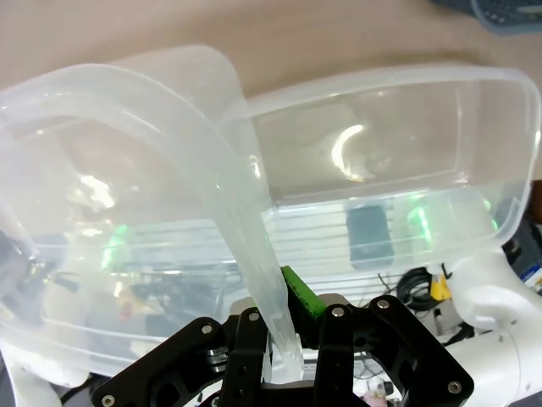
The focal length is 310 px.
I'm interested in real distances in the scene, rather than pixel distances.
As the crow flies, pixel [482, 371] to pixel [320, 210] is 30.6 cm.
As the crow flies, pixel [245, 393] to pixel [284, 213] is 34.4 cm.
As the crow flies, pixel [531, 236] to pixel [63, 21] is 187.8 cm.
